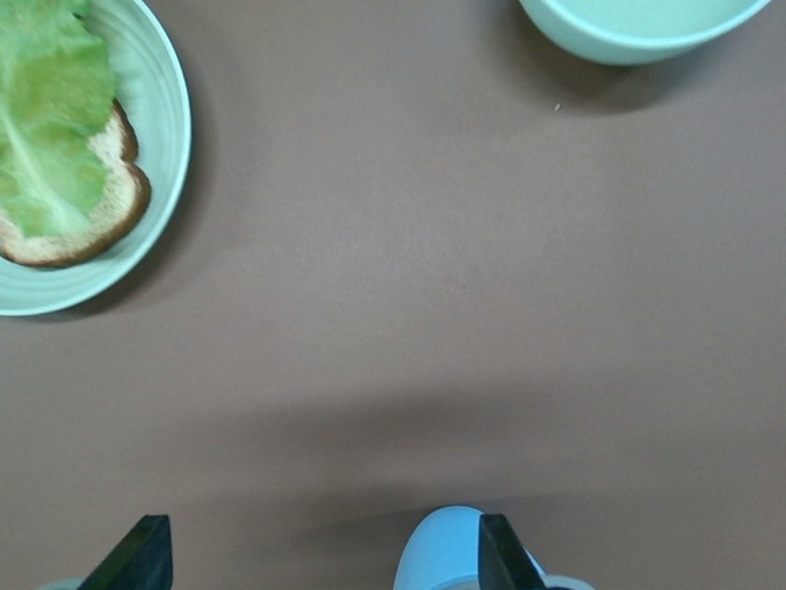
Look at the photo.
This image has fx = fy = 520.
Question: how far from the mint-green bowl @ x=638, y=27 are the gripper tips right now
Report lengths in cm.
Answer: roughly 28.3 cm

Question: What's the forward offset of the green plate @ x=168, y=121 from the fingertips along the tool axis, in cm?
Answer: 14.2 cm.

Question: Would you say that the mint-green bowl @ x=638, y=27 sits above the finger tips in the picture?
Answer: Yes.

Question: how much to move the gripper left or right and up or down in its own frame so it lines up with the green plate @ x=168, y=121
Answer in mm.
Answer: Go 97 mm left and 167 mm up.

